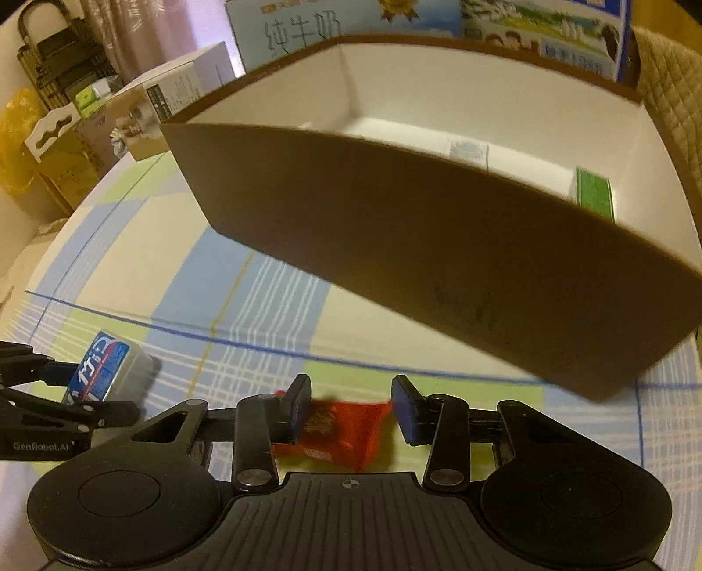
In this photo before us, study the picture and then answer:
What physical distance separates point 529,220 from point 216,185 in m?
0.202

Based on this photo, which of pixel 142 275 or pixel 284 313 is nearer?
pixel 284 313

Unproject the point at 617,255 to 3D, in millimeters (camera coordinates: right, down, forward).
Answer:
(91, -17, 84)

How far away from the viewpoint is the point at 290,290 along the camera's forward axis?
0.769 feet

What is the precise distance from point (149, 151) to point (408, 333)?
0.515 metres

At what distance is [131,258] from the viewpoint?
0.961 feet

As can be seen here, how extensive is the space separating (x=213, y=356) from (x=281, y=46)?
0.363 m

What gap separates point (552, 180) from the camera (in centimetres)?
26.4

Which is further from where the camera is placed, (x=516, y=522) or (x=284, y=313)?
(x=284, y=313)

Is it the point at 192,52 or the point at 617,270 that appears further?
the point at 192,52

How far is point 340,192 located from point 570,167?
28.0cm

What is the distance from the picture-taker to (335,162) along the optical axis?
0.435 ft

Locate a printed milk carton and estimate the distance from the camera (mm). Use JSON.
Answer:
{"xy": [299, 30], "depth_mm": 285}

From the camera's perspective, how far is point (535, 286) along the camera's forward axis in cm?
12.1

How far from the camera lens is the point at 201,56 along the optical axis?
12.98 inches

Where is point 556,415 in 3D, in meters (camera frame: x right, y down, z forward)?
(0.119, 0.064, 0.155)

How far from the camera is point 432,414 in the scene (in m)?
0.097

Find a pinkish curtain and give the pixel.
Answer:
(145, 35)

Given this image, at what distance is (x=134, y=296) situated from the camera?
260 millimetres

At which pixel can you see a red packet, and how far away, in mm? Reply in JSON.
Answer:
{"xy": [340, 428], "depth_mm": 148}
